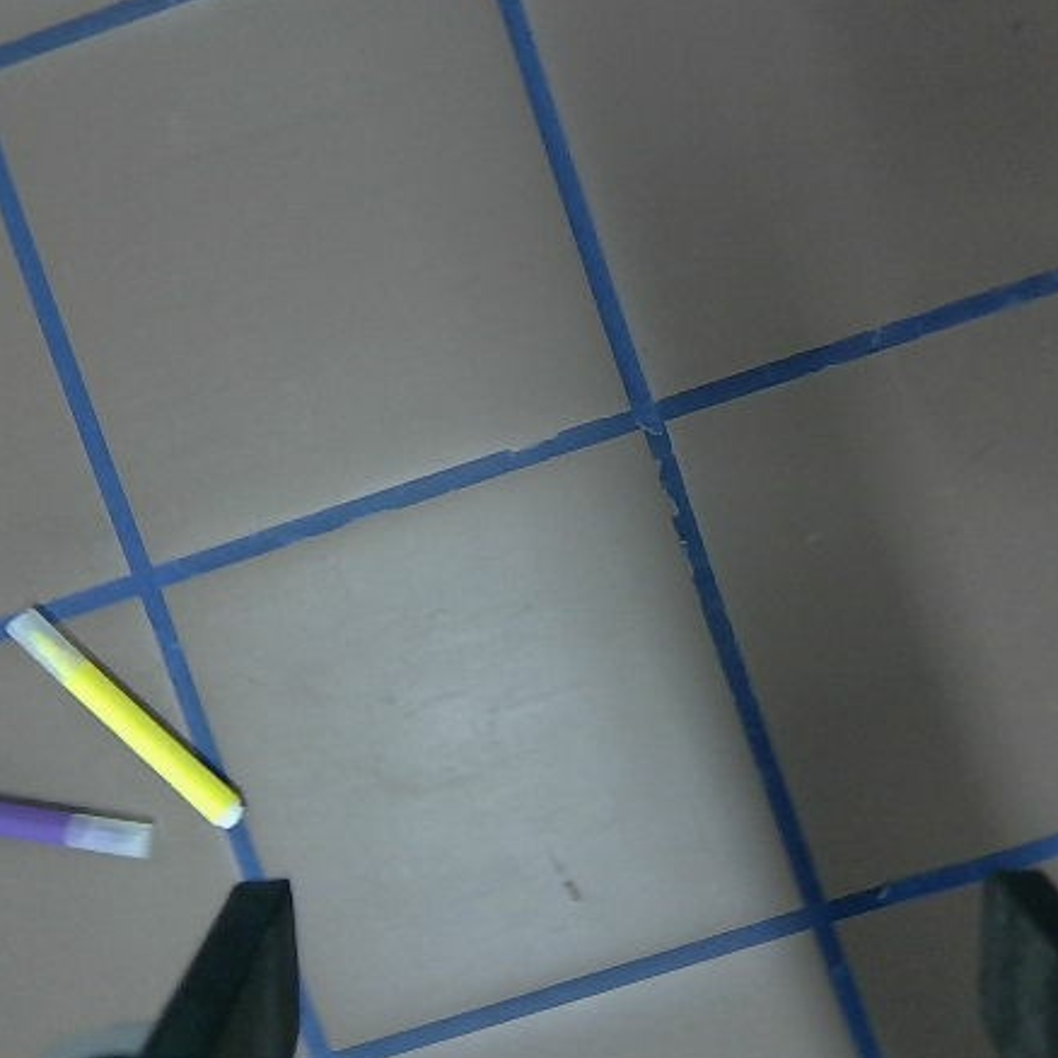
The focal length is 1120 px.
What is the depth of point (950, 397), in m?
0.48
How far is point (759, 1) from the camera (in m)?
0.48
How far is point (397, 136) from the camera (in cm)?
48.7
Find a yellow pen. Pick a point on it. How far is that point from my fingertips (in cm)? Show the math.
Where the fingertips would meet: at (631, 897), depth ~ 16.0 cm
Yellow pen: at (204, 788), depth ~ 50.4 cm
Ahead = object depth - fingertip depth = 50.4 - 16.0 = 34.4 cm
Right of the fingertips ~ -16.8 cm
Down from the fingertips ~ 7.6 cm
Total distance = sqrt(ahead**2 + right**2 + down**2) = sqrt(34.4**2 + (-16.8)**2 + 7.6**2) = 39.0 cm
